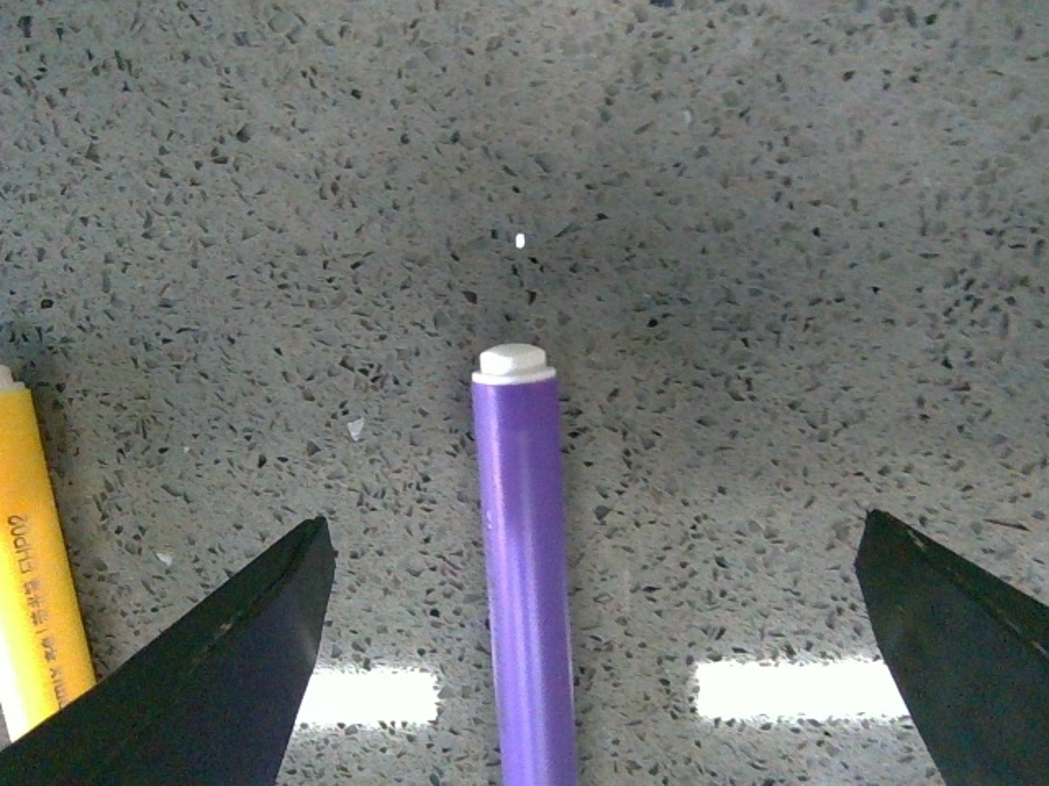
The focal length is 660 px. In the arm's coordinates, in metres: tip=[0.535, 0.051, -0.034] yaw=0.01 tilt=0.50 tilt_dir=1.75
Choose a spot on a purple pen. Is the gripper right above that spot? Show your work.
Purple pen: pixel (525, 559)
Going straight down, the gripper lands at: (579, 504)
Error right in the image ≈ -0.010 m
Error up in the image ≈ -0.009 m
Image right, in the arm's axes = (cos(yaw), sin(yaw)) = (cos(0.01), sin(0.01)) = (1.000, 0.010)
Image up, in the arm's axes = (-sin(yaw), cos(yaw)) = (-0.010, 1.000)
Move = error right * image right + error up * image up = -0.010 * (1.000, 0.010) + (-0.009) * (-0.010, 1.000) = (-0.010, -0.009) m
New position = tip + move = (0.535, 0.051) + (-0.010, -0.009) = (0.525, 0.042) m
Distance to move = sqrt((-0.010)^2 + (-0.009)^2) = 0.013 m
Lined up (within 0.02 m)? 0.013 < 0.02, so yes
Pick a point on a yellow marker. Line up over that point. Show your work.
Yellow marker: pixel (36, 565)
Going straight down, the gripper lands at: (579, 504)
Error right in the image ≈ -0.108 m
Error up in the image ≈ -0.015 m
Image right, in the arm's axes = (cos(yaw), sin(yaw)) = (cos(0.01), sin(0.01)) = (1.000, 0.010)
Image up, in the arm's axes = (-sin(yaw), cos(yaw)) = (-0.010, 1.000)
Move = error right * image right + error up * image up = -0.108 * (1.000, 0.010) + (-0.015) * (-0.010, 1.000) = (-0.108, -0.016) m
New position = tip + move = (0.535, 0.051) + (-0.108, -0.016) = (0.427, 0.035) m
Distance to move = sqrt((-0.108)^2 + (-0.016)^2) = 0.109 m
Lined up to begin with (within 0.02 m)? 0.109 >= 0.02, so no
